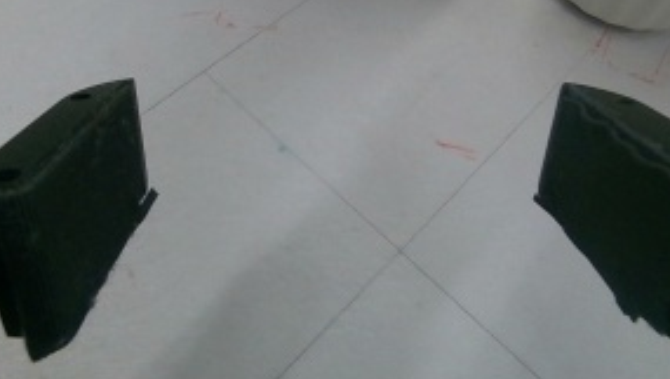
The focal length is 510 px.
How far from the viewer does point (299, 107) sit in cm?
17.3

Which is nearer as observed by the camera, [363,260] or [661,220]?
[661,220]

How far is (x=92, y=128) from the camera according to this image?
79 mm

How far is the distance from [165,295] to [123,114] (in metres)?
0.068

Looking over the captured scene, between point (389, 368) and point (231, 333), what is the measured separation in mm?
43

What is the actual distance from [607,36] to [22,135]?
20.4cm

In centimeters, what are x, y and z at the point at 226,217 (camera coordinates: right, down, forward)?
(-3.3, 0.8, 15.3)

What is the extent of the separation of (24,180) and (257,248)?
3.49 inches

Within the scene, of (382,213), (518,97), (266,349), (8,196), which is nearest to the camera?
(8,196)

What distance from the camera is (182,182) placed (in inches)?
6.17

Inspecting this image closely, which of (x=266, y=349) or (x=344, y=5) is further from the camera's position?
(x=344, y=5)

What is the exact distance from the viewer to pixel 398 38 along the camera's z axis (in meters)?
0.191

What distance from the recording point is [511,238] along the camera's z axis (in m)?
0.159

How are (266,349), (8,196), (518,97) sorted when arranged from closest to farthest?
(8,196) < (266,349) < (518,97)

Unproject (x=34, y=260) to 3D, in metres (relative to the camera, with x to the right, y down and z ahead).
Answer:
(-0.041, 0.010, 0.068)

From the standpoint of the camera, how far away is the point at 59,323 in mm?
74

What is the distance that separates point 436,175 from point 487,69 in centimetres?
5.1

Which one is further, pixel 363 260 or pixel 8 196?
pixel 363 260

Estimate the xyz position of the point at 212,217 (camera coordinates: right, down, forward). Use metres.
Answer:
(-0.037, 0.008, 0.153)

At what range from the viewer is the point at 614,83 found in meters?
0.189

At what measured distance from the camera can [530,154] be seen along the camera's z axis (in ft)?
0.568

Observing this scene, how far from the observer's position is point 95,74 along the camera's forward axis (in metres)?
0.172

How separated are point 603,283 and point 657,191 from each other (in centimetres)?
8.9
